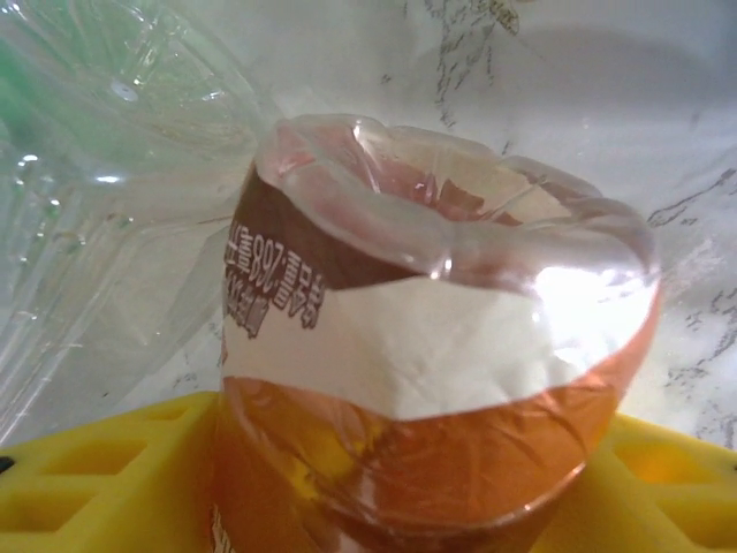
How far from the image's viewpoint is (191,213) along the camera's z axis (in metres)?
0.118

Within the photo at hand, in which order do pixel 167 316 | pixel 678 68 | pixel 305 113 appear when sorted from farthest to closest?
pixel 167 316 → pixel 305 113 → pixel 678 68

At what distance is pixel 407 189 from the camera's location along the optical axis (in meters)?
0.076

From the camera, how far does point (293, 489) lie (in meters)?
0.065

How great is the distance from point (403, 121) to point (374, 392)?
0.063 metres

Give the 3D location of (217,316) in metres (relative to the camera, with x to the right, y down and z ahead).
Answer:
(-0.041, 0.011, 0.123)

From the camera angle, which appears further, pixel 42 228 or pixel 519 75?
pixel 42 228

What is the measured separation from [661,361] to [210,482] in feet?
0.306

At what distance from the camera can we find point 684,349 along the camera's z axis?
3.63 inches

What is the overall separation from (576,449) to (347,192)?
0.047 metres

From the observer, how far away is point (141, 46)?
111 millimetres

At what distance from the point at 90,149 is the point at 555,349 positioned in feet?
0.418

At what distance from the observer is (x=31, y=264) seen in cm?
13.9

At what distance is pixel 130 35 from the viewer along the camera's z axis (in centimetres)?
11.1

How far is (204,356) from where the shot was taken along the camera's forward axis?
12.8cm

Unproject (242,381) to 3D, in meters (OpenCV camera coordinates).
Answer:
(-0.019, 0.017, 0.069)

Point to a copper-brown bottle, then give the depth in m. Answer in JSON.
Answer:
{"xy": [438, 346], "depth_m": 0.057}

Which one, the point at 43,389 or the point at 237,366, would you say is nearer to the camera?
the point at 237,366
